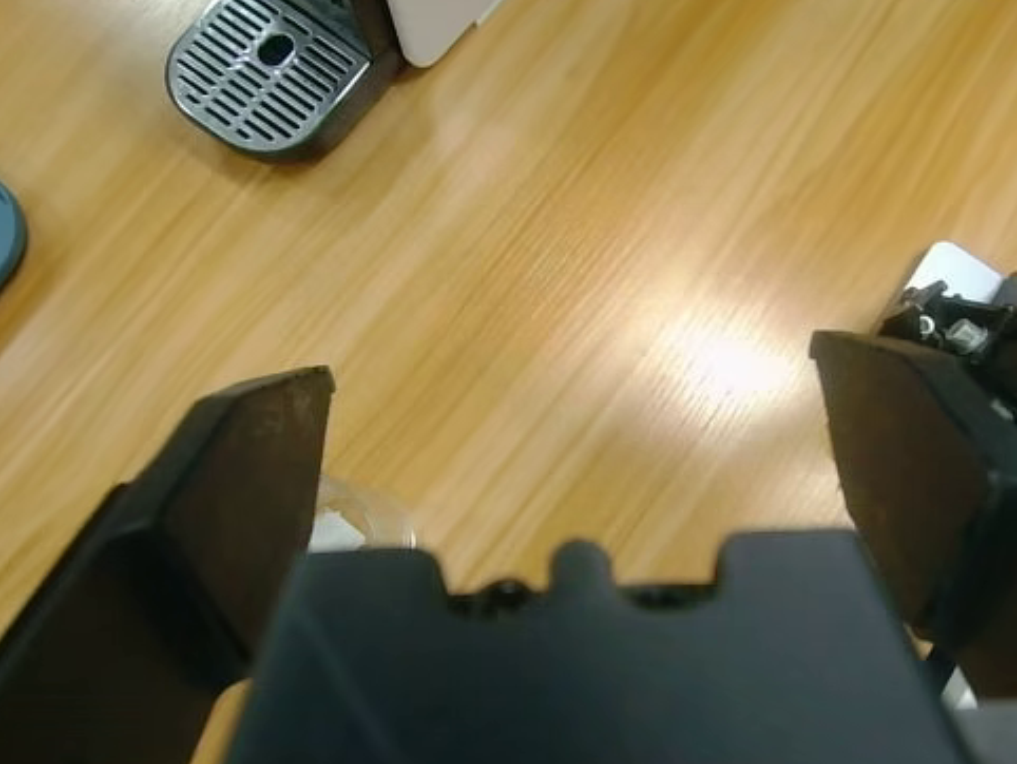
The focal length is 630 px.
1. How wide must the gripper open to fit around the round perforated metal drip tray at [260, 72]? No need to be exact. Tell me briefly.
Looks like 83 mm.
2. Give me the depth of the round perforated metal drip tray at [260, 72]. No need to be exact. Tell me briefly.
308 mm, roughly.
